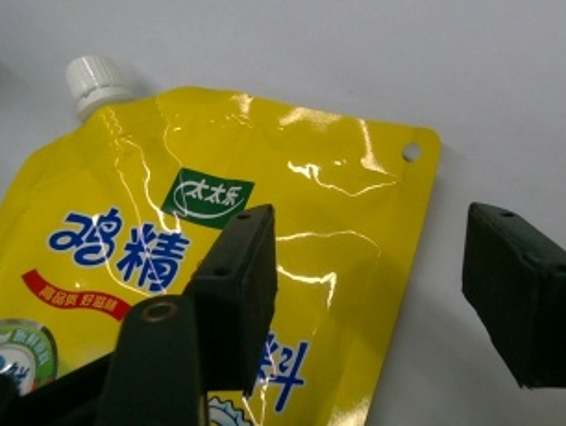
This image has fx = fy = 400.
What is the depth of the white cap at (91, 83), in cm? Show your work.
Physical size ≈ 1.8 cm
Edges: (72, 92), (118, 72)
Size in pixels = sqrt((118 - 72)^2 + (92 - 72)^2) = 50 px
Distance from the camera = focal length * physical size / size in pixels = 400 * 1.8 / 50 = 14.4 cm
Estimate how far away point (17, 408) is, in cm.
5.3
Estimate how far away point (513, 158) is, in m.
0.150
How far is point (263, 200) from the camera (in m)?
0.141
